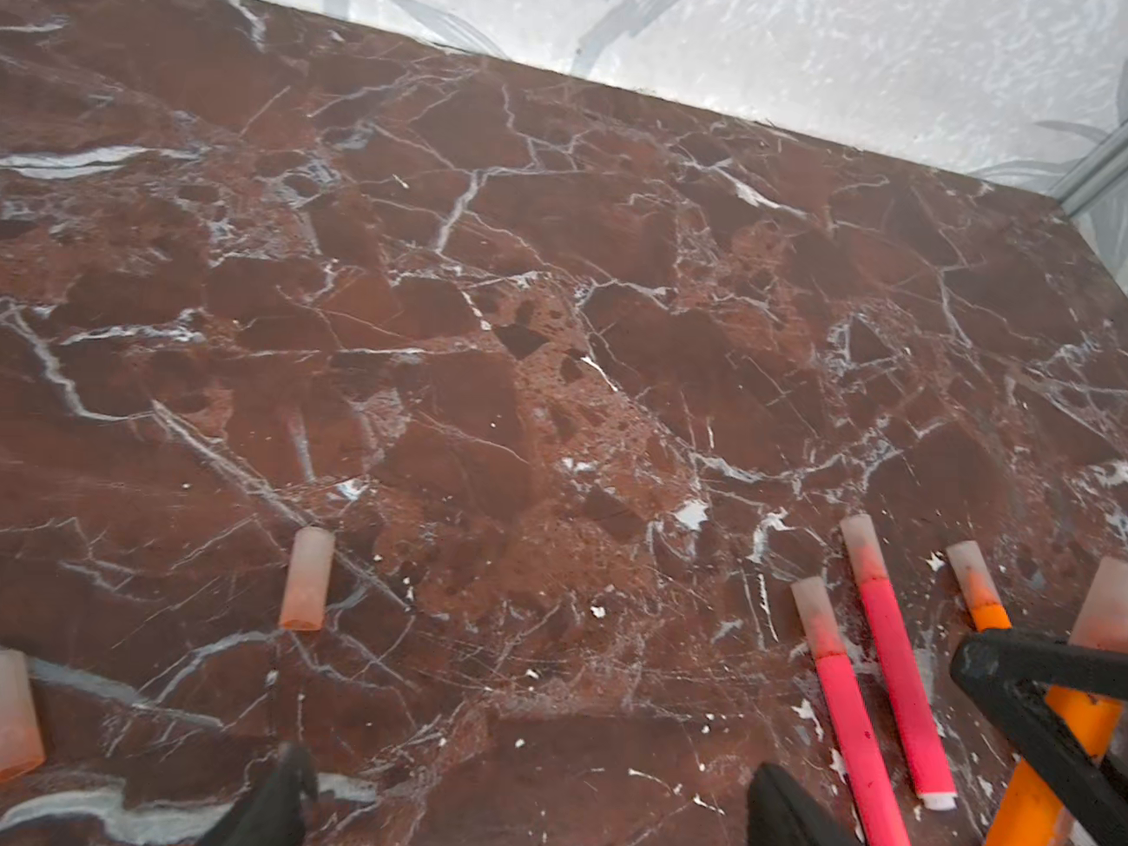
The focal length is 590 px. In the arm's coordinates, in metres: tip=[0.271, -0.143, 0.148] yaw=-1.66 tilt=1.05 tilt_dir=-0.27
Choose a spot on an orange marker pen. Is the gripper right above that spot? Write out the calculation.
Orange marker pen: at (1017, 832)
Going straight down, the gripper lands at: (407, 834)
Offset right in the image ≈ 0.163 m
Offset up in the image ≈ -0.003 m
Image right, in the arm's axes = (cos(yaw), sin(yaw)) = (cos(-1.66), sin(-1.66)) = (-0.089, -0.996)
Image up, in the arm's axes = (-sin(yaw), cos(yaw)) = (0.996, -0.089)
Move = offset right × image right + offset up × image up = 0.163 × (-0.089, -0.996) + (-0.003) × (0.996, -0.089) = (-0.017, -0.162) m
Goal = tip + move = (0.271, -0.143) + (-0.017, -0.162) = (0.254, -0.305) m
Length of the move = √((-0.017)² + (-0.162)²) = 0.163 m
Lined up (within 0.02 m)? 0.163 ≥ 0.02, so no
